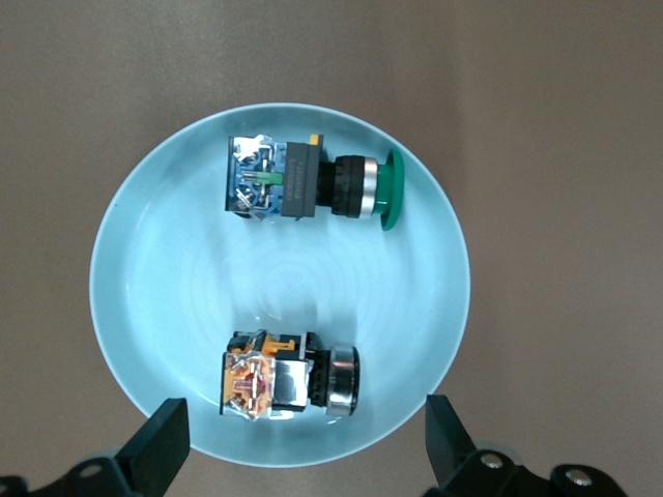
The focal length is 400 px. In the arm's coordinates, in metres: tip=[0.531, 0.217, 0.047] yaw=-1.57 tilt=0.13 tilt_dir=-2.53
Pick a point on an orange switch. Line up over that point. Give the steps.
Orange switch: at (288, 375)
Where the gripper would land: (308, 370)
Offset right in the picture ≈ -0.010 m
Offset up in the picture ≈ -0.002 m
Picture right, in the arm's axes = (cos(yaw), sin(yaw)) = (cos(-1.57), sin(-1.57)) = (0.001, -1.000)
Picture up, in the arm's axes = (-sin(yaw), cos(yaw)) = (1.000, 0.001)
Move = offset right × picture right + offset up × picture up = -0.010 × (0.001, -1.000) + (-0.002) × (1.000, 0.001) = (-0.002, 0.010) m
New position = tip + move = (0.531, 0.217) + (-0.002, 0.010) = (0.529, 0.227) m
Distance to move = √((-0.002)² + 0.010²) = 0.010 m
Already lined up (within 0.02 m)? 0.010 < 0.02, so yes
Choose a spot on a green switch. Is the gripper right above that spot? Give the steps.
Green switch: at (311, 182)
Where the gripper would land: (308, 370)
Offset right in the picture ≈ 0.004 m
Offset up in the picture ≈ 0.088 m
Picture right, in the arm's axes = (cos(yaw), sin(yaw)) = (cos(-1.57), sin(-1.57)) = (0.001, -1.000)
Picture up, in the arm's axes = (-sin(yaw), cos(yaw)) = (1.000, 0.001)
Move = offset right × picture right + offset up × picture up = 0.004 × (0.001, -1.000) + 0.088 × (1.000, 0.001) = (0.088, -0.004) m
New position = tip + move = (0.531, 0.217) + (0.088, -0.004) = (0.619, 0.213) m
Distance to move = √(0.088² + (-0.004)²) = 0.088 m
Lined up (within 0.02 m)? 0.088 ≥ 0.02, so no
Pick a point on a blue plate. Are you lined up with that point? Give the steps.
Blue plate: at (145, 342)
Where the gripper would land: (308, 370)
Offset right in the picture ≈ -0.085 m
Offset up in the picture ≈ 0.008 m
Picture right, in the arm's axes = (cos(yaw), sin(yaw)) = (cos(-1.57), sin(-1.57)) = (0.001, -1.000)
Picture up, in the arm's axes = (-sin(yaw), cos(yaw)) = (1.000, 0.001)
Move = offset right × picture right + offset up × picture up = -0.085 × (0.001, -1.000) + 0.008 × (1.000, 0.001) = (0.008, 0.085) m
New position = tip + move = (0.531, 0.217) + (0.008, 0.085) = (0.539, 0.302) m
Distance to move = √(0.008² + 0.085²) = 0.085 m
Lined up (within 0.02 m)? 0.085 ≥ 0.02, so no
